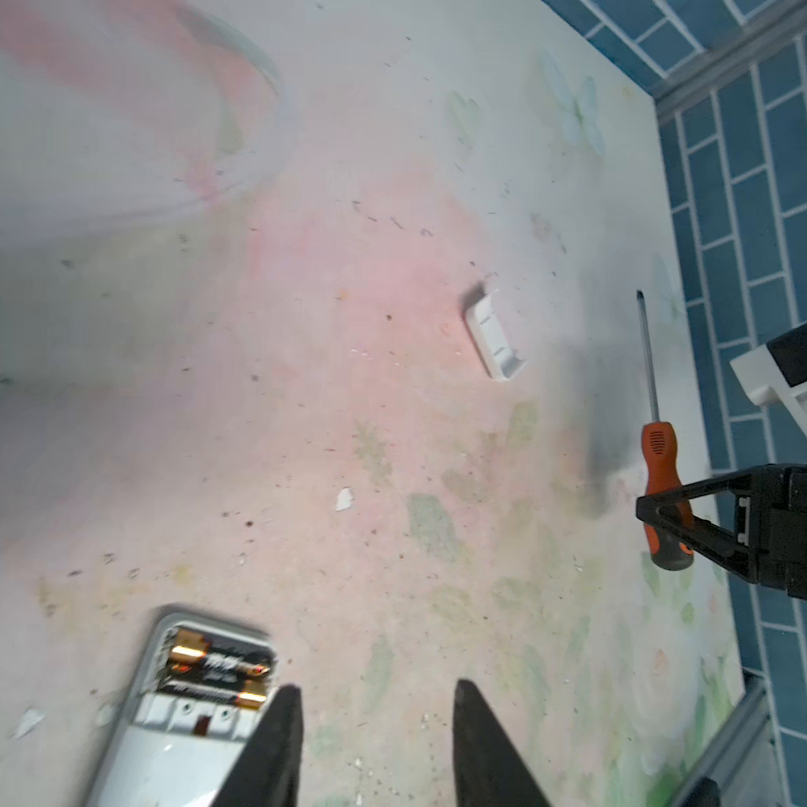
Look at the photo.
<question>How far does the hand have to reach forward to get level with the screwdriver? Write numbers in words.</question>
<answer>Twenty-seven centimetres</answer>
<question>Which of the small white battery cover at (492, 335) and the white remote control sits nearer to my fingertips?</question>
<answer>The white remote control</answer>
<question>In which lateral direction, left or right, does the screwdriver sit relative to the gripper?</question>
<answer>Right</answer>
